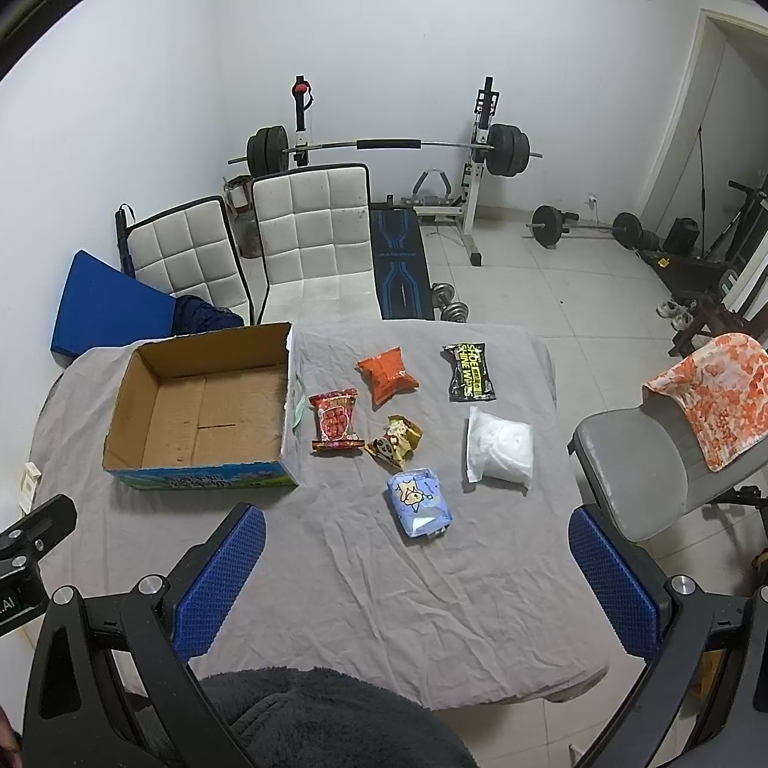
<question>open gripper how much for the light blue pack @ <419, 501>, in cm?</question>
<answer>7.2</answer>
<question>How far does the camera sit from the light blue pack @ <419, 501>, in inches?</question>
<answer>19.9</answer>
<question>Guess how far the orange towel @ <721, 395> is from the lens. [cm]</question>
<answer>76.1</answer>
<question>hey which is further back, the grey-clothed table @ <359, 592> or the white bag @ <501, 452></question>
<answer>white bag</answer>
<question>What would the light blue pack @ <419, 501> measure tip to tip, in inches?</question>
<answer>4.0</answer>
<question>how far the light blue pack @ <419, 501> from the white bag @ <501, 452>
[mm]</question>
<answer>144</answer>
